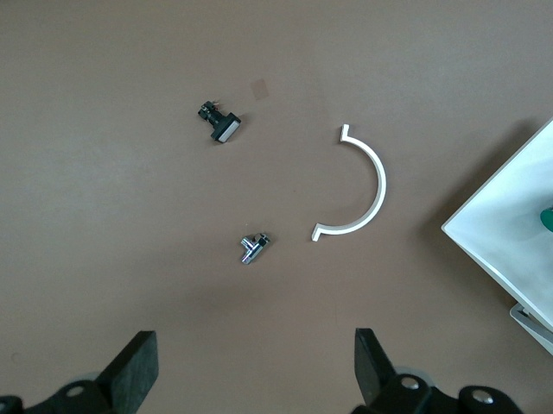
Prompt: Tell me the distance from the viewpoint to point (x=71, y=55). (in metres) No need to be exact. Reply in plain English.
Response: Measured from the camera, point (x=71, y=55) is 0.55 metres away.

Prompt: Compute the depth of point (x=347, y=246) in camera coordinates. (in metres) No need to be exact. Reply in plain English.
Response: Looking through the camera, point (x=347, y=246) is about 0.57 metres away.

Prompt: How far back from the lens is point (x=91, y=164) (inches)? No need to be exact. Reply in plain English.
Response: The range from the camera to point (x=91, y=164) is 23 inches.

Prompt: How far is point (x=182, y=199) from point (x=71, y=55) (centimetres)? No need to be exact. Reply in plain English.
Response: The 3D distance between point (x=182, y=199) and point (x=71, y=55) comes to 30 centimetres.

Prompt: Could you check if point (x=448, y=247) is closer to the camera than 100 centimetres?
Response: yes

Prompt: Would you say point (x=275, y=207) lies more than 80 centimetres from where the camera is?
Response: no

